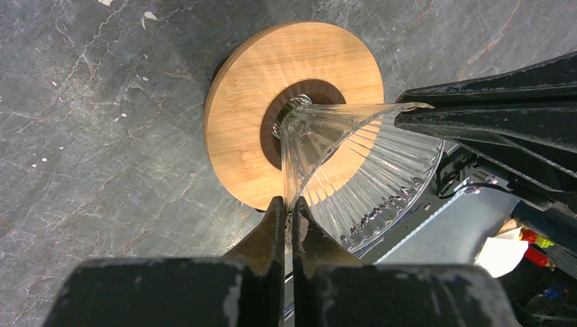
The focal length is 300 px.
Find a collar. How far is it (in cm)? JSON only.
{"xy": [273, 75], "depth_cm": 15.3}
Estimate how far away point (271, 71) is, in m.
0.15
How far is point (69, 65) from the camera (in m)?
0.19
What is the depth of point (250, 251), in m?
0.08
